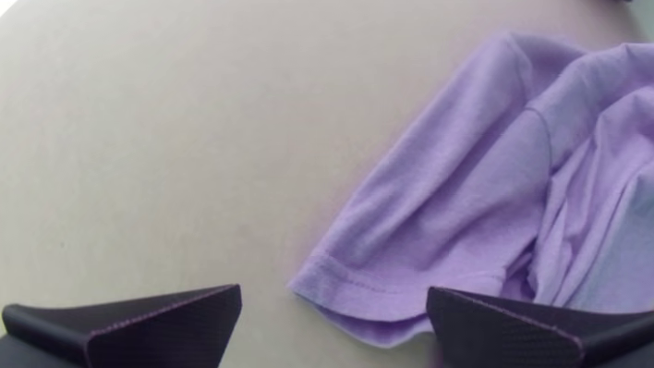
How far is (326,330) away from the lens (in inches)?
5.82

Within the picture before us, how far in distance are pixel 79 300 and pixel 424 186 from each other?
196mm

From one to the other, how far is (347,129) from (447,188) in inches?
2.36

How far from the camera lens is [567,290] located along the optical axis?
0.145 m

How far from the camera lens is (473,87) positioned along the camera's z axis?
0.170m

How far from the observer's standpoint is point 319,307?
149mm

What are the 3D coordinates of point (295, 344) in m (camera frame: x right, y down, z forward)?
(-0.016, 0.080, 0.144)

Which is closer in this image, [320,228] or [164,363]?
[164,363]

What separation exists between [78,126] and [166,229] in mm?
87

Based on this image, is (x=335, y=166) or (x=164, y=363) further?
(x=335, y=166)

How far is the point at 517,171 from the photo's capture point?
0.160 metres

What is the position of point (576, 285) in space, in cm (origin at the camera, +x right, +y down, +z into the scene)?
(15.5, 5.8, 14.4)

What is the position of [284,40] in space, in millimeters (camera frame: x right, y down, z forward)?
(-24, -82, 168)

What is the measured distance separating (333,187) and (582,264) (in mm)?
164

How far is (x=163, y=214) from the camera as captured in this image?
14.4 centimetres

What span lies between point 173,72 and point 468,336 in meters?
0.182

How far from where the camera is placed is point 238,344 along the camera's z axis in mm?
140

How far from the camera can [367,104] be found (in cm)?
16.9

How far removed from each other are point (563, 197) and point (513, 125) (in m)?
0.057

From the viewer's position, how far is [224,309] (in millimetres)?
92

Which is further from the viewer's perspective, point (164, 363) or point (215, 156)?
point (215, 156)
